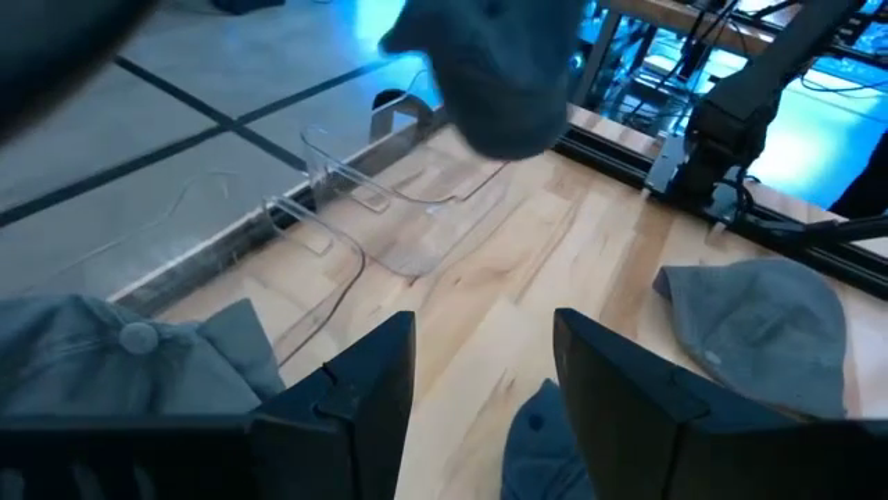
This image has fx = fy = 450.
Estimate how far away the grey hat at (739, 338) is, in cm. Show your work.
Real size ~ 16.0 cm
Edges: (677, 338), (845, 338)
Size in the image = 845 - 677 = 168 px
Depth = focal length * real size / size in the image = 450 * 16.0 / 168 = 42.9 cm
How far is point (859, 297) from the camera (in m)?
0.564
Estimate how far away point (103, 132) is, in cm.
188.3
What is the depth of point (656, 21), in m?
1.775
